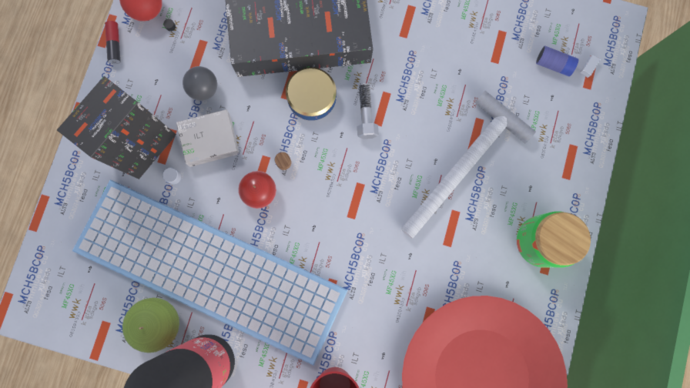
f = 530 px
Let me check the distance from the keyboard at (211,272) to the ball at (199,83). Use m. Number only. 0.307
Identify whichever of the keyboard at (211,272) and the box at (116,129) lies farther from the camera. keyboard
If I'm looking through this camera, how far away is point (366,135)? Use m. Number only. 0.885
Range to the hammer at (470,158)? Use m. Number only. 0.879
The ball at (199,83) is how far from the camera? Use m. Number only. 0.860
